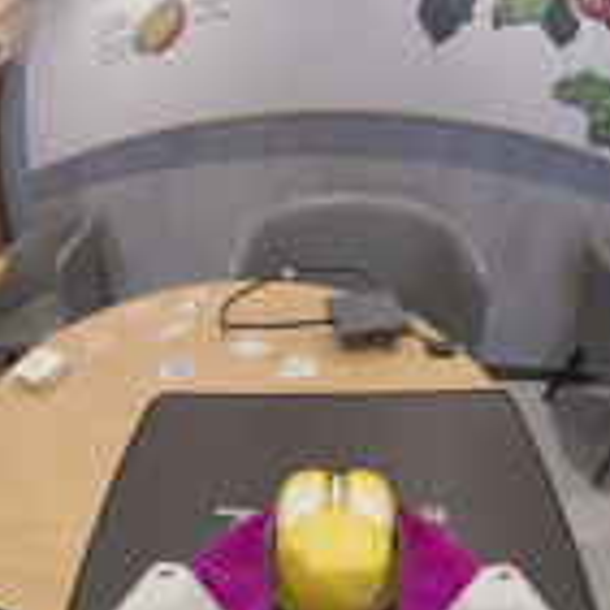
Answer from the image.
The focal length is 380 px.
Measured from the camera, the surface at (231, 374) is 12.8 inches away.
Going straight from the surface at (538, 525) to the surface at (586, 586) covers 2.2 inches.
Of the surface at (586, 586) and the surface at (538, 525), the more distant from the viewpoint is the surface at (538, 525).
